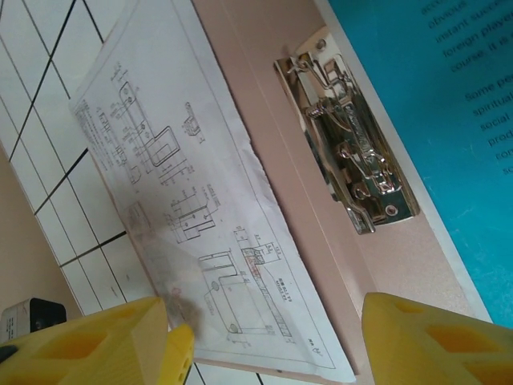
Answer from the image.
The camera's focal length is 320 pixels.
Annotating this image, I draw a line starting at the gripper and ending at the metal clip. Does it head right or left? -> Right.
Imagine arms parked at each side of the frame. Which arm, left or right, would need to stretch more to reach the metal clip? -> Left.
